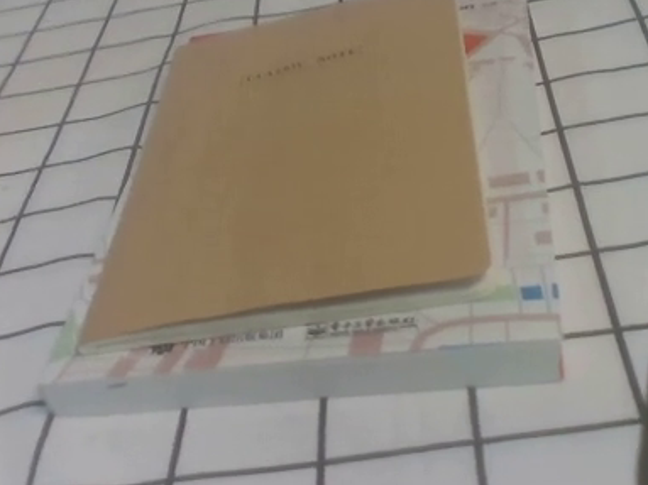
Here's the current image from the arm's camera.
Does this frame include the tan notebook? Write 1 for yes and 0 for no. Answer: 1
